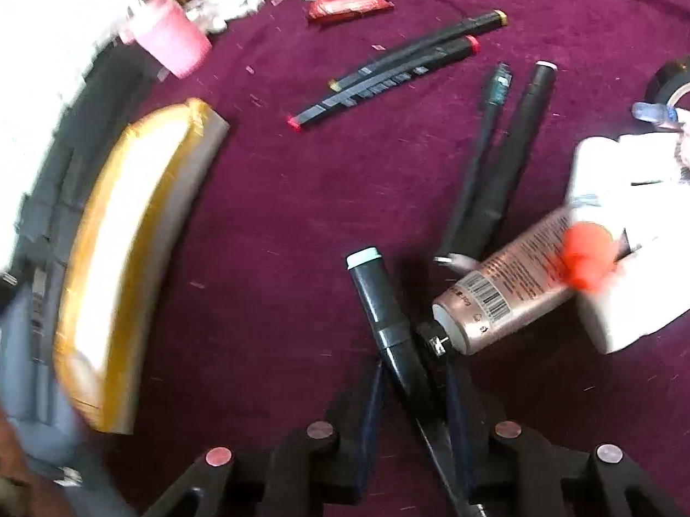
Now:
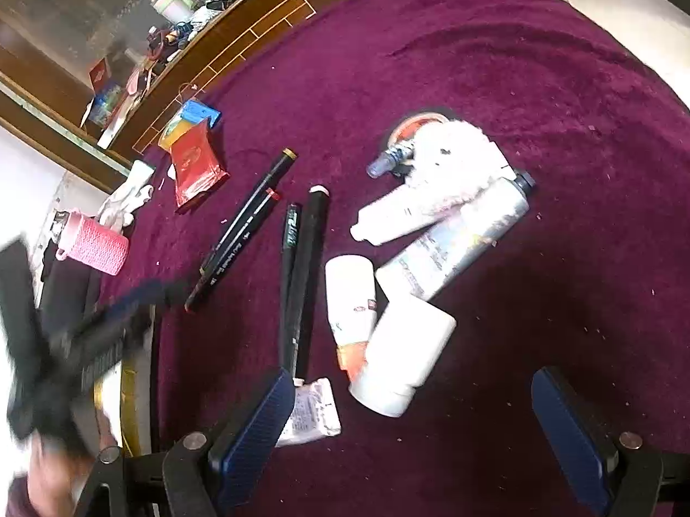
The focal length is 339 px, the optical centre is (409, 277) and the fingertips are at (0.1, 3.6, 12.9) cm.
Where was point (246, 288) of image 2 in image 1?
[401, 126]
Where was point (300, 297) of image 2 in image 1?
[508, 163]
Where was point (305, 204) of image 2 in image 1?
[520, 72]
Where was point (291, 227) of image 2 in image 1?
[501, 85]
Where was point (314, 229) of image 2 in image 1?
[536, 100]
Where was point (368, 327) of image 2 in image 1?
[625, 229]
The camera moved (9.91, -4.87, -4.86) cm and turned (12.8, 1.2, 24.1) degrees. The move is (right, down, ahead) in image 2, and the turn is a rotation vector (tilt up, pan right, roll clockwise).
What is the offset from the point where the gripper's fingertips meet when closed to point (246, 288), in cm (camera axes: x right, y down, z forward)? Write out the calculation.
In image 1: (401, 126)
Lens distortion: too large to triangulate
Depth by eye ≈ 26.2 cm
Right of the camera ≈ -13.8 cm
Down from the camera ≈ 0.9 cm
Offset = (right, down, depth) - fingertips = (-13.8, 0.9, 26.2) - (0.1, 3.6, 12.9) = (-13.9, -2.7, 13.3) cm
Between the fingers? no
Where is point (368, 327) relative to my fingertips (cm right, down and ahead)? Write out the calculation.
In image 1: (625, 229)
Lens distortion: too large to triangulate
Depth by eye ≈ 17.8 cm
Right of the camera = (x - centre x) × depth / focal length = (368 - 409) × 17.8 / 339 = -2.2 cm
Down from the camera = (y - centre y) × depth / focal length = (327 - 277) × 17.8 / 339 = 2.6 cm
Offset = (right, down, depth) - fingertips = (-2.2, 2.6, 17.8) - (0.1, 3.6, 12.9) = (-2.3, -1.0, 4.9) cm
Between the fingers? no
